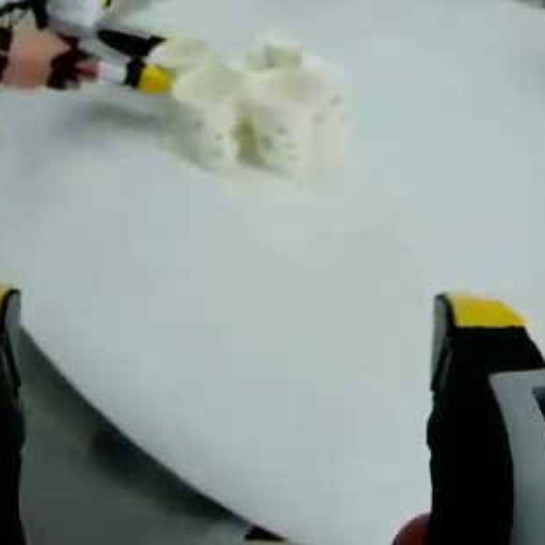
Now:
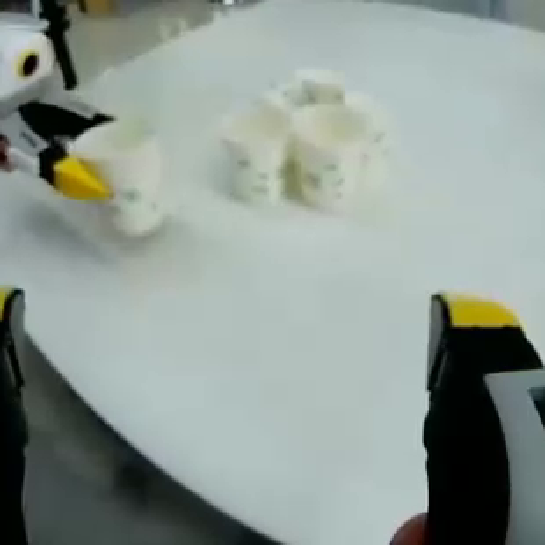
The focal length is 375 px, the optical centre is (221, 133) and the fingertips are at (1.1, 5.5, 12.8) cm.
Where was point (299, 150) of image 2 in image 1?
[253, 112]
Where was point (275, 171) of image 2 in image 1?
[229, 133]
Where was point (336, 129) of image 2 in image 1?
[291, 91]
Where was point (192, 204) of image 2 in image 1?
[150, 167]
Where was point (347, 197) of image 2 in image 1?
[302, 162]
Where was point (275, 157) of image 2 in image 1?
[229, 118]
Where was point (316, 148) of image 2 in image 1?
[270, 110]
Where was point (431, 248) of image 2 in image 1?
[393, 221]
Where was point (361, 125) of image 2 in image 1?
[316, 88]
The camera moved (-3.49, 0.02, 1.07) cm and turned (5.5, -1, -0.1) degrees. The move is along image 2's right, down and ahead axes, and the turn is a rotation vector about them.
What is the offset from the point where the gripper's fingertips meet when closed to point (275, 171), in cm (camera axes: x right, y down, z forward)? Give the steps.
In image 1: (229, 133)
Lens distortion: small
Corrected for the turn = (229, 133) rotated by (-5.5, 1, 0.1) degrees = (236, 169)
Shift in x = 236 − 275 = -39 px
Pixels from centre = 236 − 221 = 15 px
Depth = (focal length × move right − pixels from centre × move ahead) ÷ shift = (375 × (-3.49) − 15 × 1.07) ÷ (-39) = (-1308.75 − 16.05) ÷ (-39) = -1324.8 ÷ (-39) = 34.0 cm
Right of the camera = (x − centre x) × depth ÷ focal length = (275 − 221) × 34.0 ÷ 375 = 4.9 cm
Down from the camera = (y − centre y) × depth ÷ focal length = (171 − 133) × 34.0 ÷ 375 = 3.4 cm
Offset = (right, down, depth) − fingertips = (4.9, 3.4, 34.0) − (1.1, 5.5, 12.8) = (3.8, -2.1, 21.2) cm
Between the fingers? no
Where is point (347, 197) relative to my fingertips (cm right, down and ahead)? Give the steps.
In image 1: (302, 162)
Lens distortion: too large to triangulate
Depth by eye ≈ 34.2 cm
Right of the camera ≈ 12.1 cm
Down from the camera ≈ 6.2 cm
Offset = (right, down, depth) − fingertips = (12.1, 6.2, 34.2) − (1.1, 5.5, 12.8) = (11.0, 0.7, 21.4) cm
Between the fingers? no
